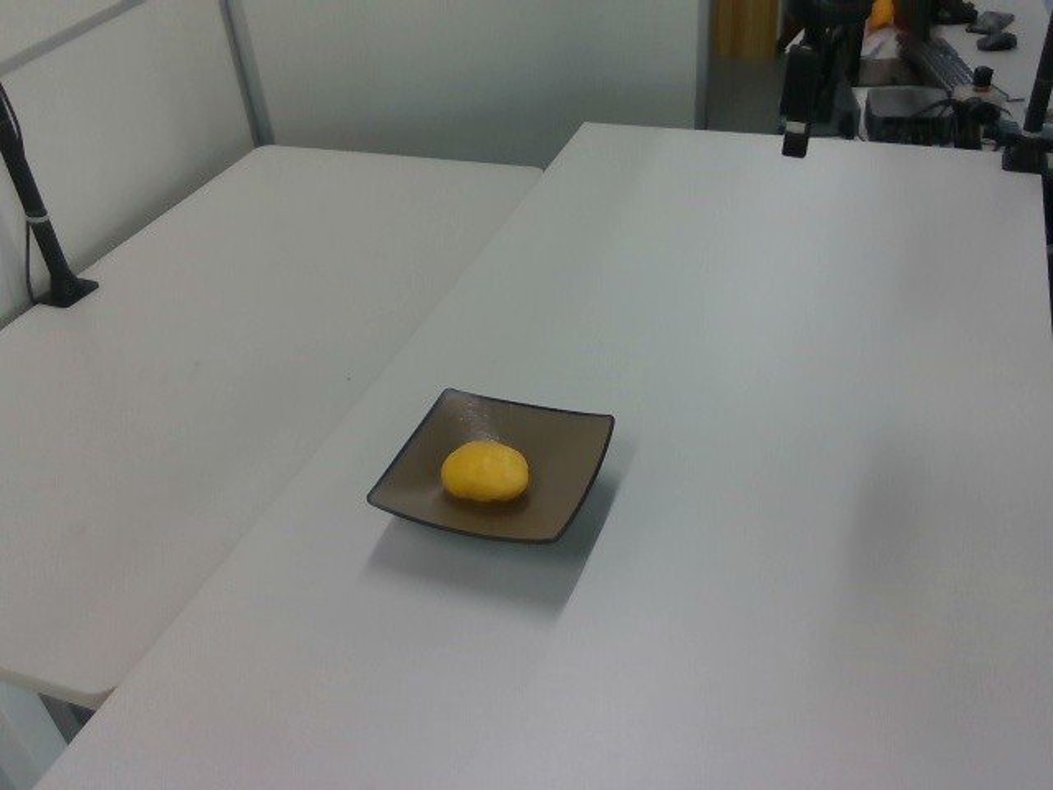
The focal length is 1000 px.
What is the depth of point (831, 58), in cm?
89.1
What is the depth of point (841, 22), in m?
0.863
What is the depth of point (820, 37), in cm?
87.1
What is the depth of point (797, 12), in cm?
87.3
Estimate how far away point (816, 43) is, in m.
0.876
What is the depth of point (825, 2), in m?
0.854
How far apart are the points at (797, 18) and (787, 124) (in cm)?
9.0
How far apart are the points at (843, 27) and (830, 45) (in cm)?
2.9
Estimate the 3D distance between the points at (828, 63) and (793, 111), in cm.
5.7
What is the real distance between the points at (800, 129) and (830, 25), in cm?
8.9
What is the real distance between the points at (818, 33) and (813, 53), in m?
0.029
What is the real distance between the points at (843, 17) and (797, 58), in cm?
5.3
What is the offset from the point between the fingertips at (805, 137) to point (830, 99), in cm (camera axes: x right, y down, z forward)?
2.8, -4.0, 1.3
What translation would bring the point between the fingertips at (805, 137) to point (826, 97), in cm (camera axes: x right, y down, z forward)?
2.5, -4.2, 1.3
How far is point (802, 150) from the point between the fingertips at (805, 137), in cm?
5.1
